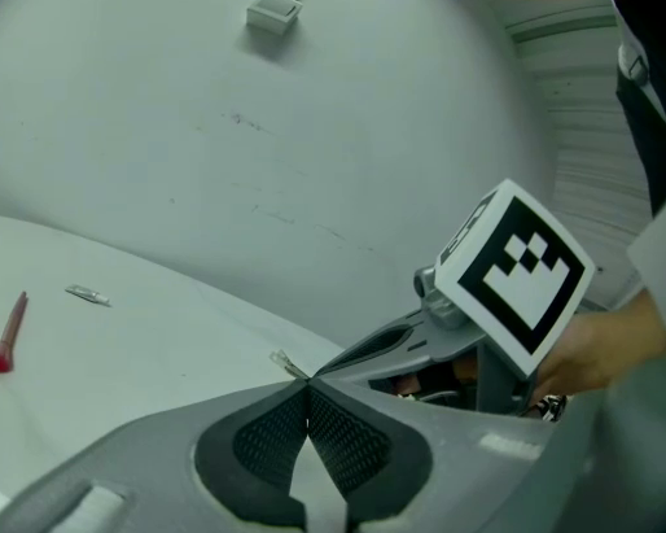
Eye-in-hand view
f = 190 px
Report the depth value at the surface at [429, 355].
About 8.6 cm
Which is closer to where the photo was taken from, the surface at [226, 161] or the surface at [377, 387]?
The surface at [377, 387]
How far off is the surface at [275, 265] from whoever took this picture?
About 41.1 cm
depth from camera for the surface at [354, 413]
About 6.5 cm
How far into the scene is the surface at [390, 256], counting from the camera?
About 53.6 cm
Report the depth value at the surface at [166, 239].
About 30.2 cm
